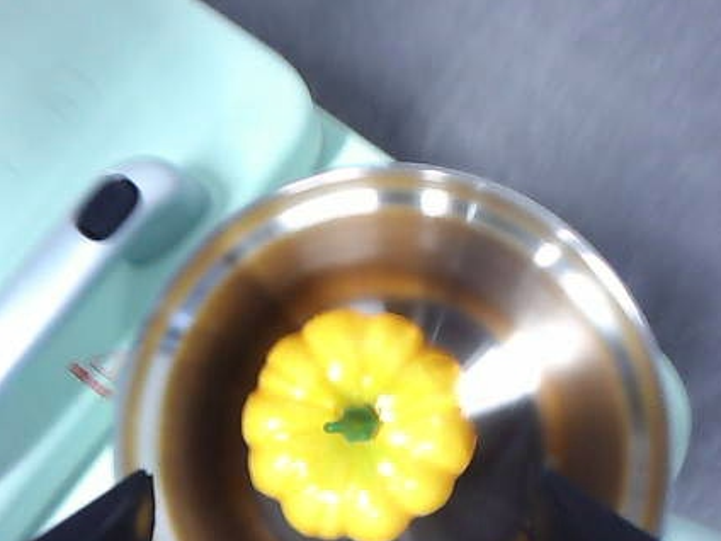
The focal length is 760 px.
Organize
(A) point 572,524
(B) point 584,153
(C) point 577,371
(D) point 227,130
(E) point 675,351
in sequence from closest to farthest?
(A) point 572,524, (C) point 577,371, (D) point 227,130, (E) point 675,351, (B) point 584,153

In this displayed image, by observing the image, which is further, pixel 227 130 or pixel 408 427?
pixel 227 130

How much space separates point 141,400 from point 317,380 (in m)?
0.057

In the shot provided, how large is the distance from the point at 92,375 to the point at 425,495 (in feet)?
0.415

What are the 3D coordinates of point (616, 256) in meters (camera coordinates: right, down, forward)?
(0.120, -0.007, 0.364)

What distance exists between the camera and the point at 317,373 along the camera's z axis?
0.250 meters

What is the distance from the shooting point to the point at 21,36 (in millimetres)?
307

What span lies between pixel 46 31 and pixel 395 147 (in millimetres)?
165

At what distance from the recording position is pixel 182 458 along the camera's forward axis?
23.5 centimetres

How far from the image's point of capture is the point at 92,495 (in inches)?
11.57

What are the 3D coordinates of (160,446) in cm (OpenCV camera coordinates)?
(-6.1, 5.3, 22.8)

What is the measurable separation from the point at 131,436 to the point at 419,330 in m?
0.099

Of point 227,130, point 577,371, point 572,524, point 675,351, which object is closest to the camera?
point 572,524

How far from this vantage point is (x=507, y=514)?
0.247 m

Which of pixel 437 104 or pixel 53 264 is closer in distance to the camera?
pixel 53 264

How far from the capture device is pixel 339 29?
401 mm

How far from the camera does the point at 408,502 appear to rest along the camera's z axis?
9.59 inches

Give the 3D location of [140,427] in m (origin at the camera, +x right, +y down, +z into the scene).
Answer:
(-0.065, 0.047, 0.223)

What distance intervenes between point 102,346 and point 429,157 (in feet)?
0.612

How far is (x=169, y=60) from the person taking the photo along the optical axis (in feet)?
0.985

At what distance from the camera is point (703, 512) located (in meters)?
0.334

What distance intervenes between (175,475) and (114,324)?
70 millimetres
